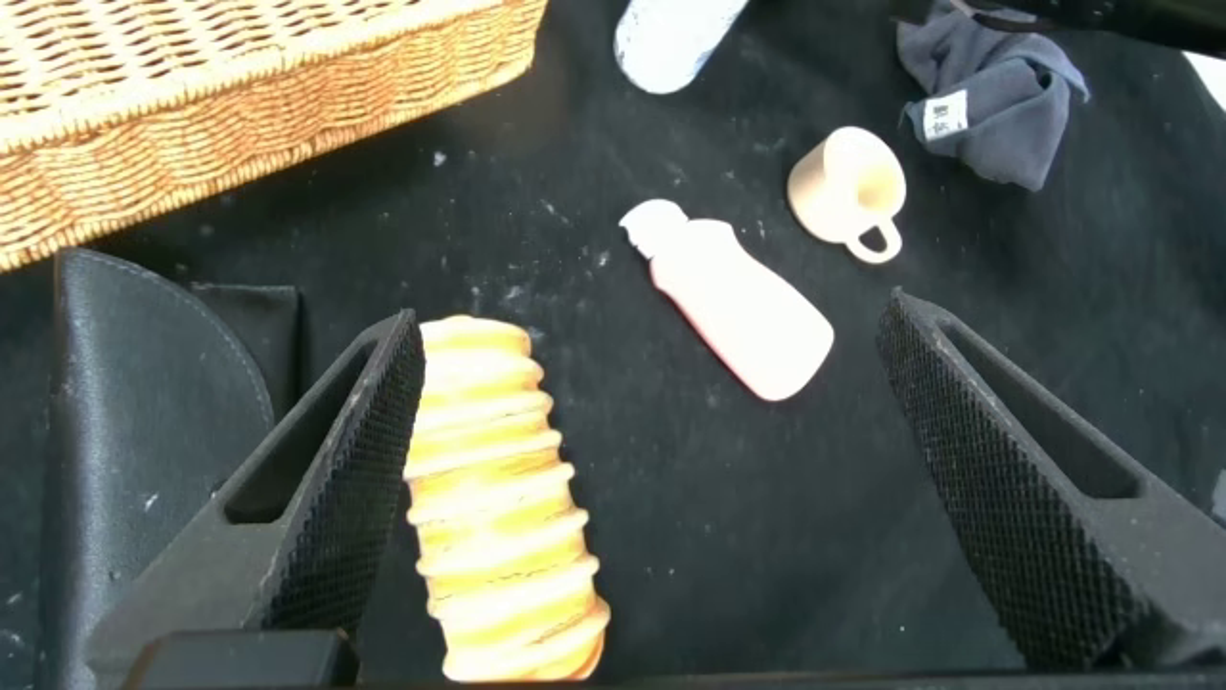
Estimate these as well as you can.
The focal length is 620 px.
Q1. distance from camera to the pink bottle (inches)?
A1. 11.6 inches

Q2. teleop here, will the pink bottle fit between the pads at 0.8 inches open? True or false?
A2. false

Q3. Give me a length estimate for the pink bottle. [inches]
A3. 4.6 inches

